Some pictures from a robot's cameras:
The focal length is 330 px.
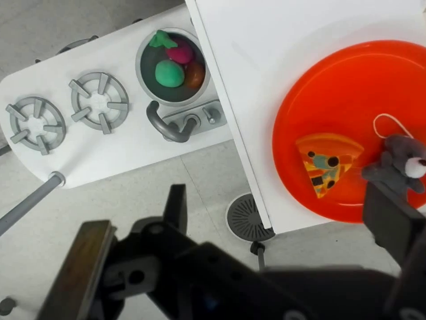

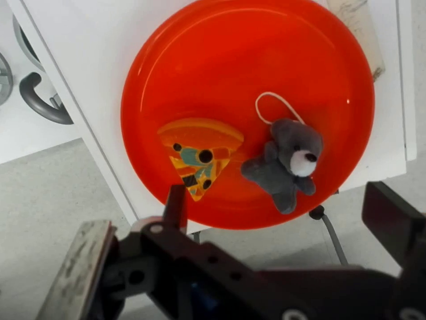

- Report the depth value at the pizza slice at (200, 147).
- ~9.6 inches
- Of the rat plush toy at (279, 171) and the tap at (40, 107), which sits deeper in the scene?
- the tap
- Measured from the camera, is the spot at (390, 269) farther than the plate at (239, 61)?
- yes
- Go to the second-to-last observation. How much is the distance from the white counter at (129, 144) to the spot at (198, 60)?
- ~10.3 inches
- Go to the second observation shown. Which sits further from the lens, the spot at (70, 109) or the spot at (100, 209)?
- the spot at (100, 209)
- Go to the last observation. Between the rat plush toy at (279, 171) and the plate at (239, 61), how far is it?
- ~3.3 inches
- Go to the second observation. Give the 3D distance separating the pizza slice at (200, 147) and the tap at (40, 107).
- ~13.2 inches
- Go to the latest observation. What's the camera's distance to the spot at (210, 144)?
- ~9.6 inches
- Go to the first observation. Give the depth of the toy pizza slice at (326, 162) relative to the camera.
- ~12.8 inches
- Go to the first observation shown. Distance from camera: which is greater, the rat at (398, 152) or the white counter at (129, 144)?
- the white counter
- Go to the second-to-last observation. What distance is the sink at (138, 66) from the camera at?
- ~28.5 inches
